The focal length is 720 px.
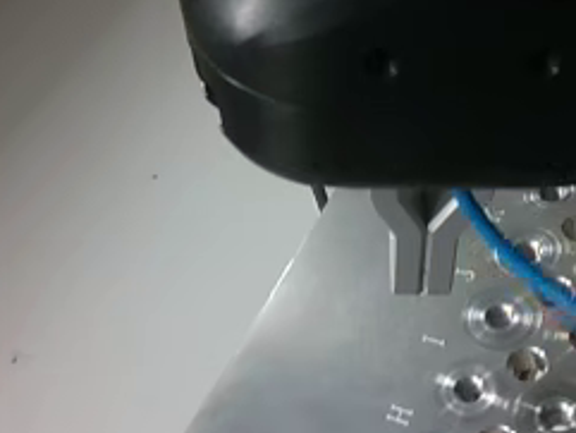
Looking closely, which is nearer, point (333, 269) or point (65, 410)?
point (333, 269)

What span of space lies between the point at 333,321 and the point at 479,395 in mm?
43

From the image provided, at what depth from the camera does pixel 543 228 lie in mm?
180

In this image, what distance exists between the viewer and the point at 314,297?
192 millimetres

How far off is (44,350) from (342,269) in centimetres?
90.7

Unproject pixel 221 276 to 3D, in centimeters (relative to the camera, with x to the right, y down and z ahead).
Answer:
(-8.9, 8.1, 99.0)

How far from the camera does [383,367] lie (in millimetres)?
171

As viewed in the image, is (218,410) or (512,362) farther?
(218,410)

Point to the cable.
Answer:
[572, 312]

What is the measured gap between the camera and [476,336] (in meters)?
0.168

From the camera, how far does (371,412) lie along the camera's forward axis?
0.165m

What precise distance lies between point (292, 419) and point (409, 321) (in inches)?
1.45

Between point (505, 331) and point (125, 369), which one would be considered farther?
point (125, 369)

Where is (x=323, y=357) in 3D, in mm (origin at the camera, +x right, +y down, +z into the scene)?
(9, 35, 179)

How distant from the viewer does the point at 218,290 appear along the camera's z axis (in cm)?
97.5

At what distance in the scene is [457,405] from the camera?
15.8 centimetres

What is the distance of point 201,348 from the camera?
3.030 ft
